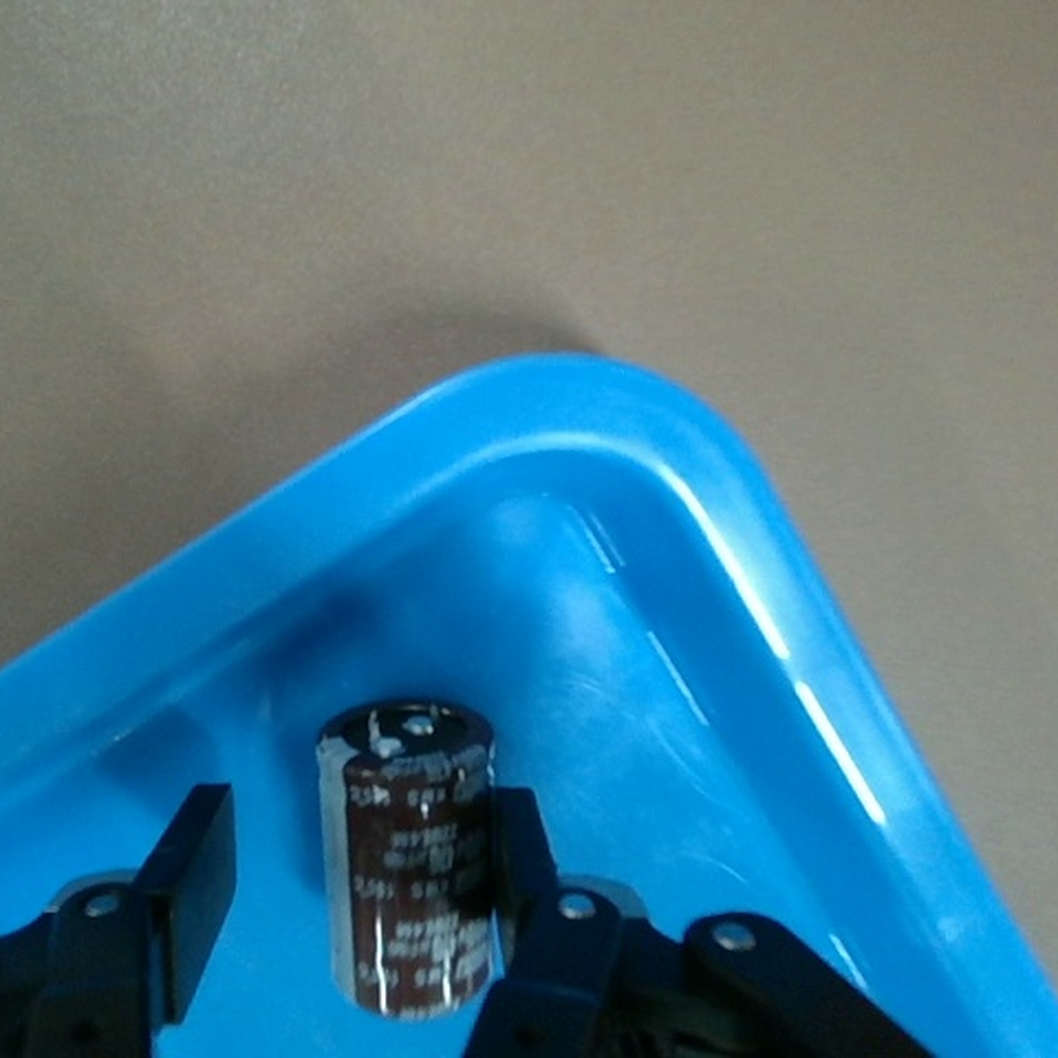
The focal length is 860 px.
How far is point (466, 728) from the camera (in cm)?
14.5
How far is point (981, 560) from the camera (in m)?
0.161
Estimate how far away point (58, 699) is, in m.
0.128
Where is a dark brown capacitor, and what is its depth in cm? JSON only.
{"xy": [411, 860], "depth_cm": 13.4}
